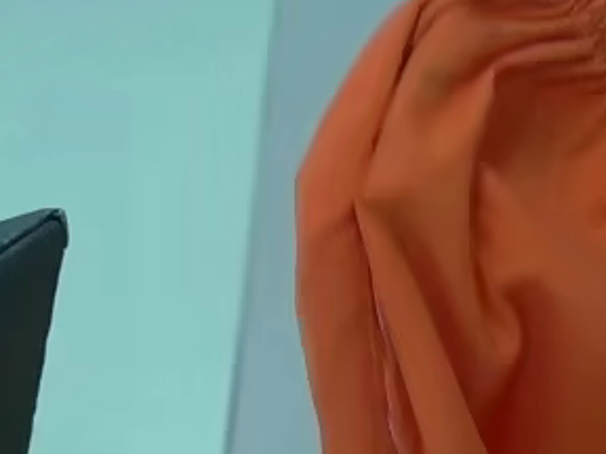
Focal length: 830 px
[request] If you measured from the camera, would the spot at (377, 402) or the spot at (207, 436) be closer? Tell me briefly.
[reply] Closer: the spot at (377, 402)
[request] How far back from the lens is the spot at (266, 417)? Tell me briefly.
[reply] The spot at (266, 417) sits about 34.2cm away.
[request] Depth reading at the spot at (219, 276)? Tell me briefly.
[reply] 40.8cm or so.
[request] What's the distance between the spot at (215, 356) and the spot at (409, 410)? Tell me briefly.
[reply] Approximately 20.3cm.
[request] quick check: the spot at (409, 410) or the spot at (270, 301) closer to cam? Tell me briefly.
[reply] The spot at (409, 410) is the nearer one.
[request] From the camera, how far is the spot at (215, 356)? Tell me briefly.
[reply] Around 37.4cm.
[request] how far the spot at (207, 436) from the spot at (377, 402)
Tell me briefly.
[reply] I get 17.7cm.
